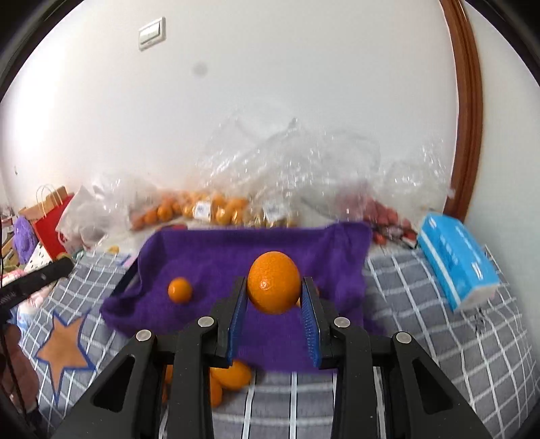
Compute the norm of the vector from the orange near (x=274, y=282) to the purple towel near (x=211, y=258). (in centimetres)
Around 25.2 centimetres
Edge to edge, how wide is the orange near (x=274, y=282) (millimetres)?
Around 29 millimetres
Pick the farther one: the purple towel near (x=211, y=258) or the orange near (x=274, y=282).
The purple towel
